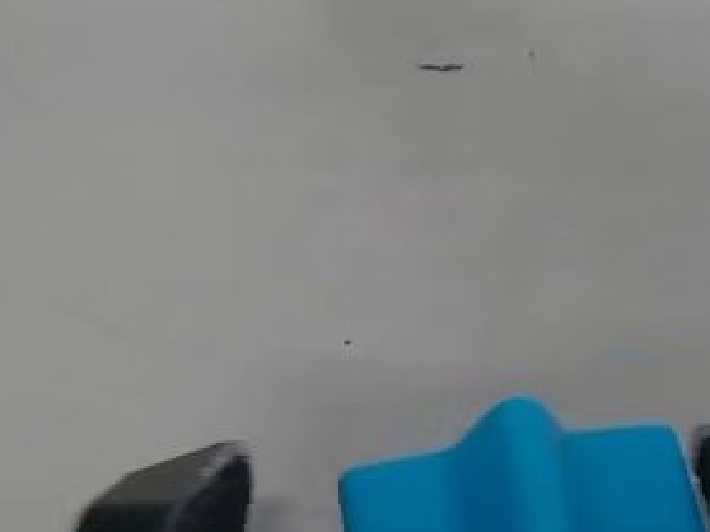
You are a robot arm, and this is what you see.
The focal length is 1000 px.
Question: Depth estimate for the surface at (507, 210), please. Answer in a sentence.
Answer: The camera sees the surface at (507, 210) at a depth of 12.9 cm.

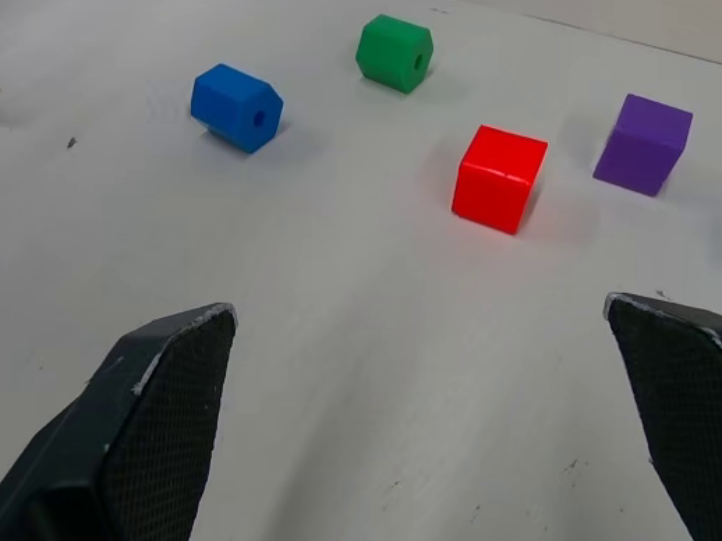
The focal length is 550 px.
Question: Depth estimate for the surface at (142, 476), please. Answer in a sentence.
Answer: The camera sees the surface at (142, 476) at a depth of 6.5 cm.

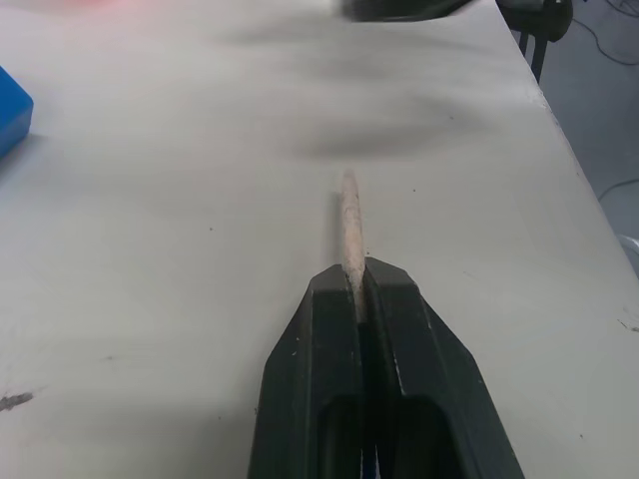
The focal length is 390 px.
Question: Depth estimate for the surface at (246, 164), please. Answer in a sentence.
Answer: The camera sees the surface at (246, 164) at a depth of 13.7 cm.

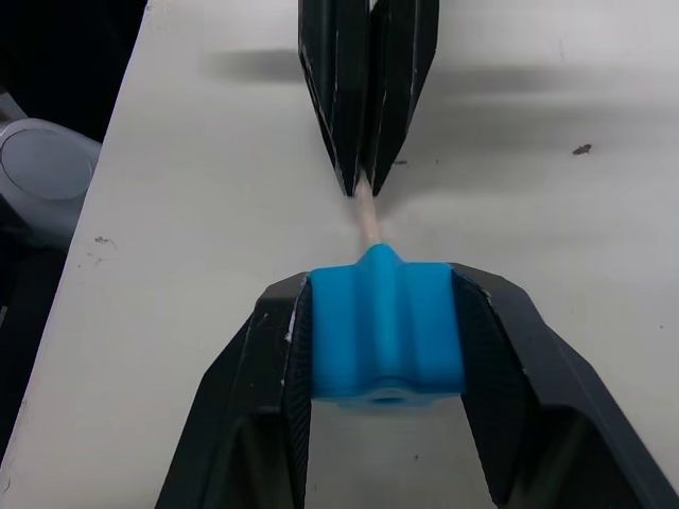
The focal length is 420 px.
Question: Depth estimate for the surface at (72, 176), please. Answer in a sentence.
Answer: The camera sees the surface at (72, 176) at a depth of 30.4 cm.

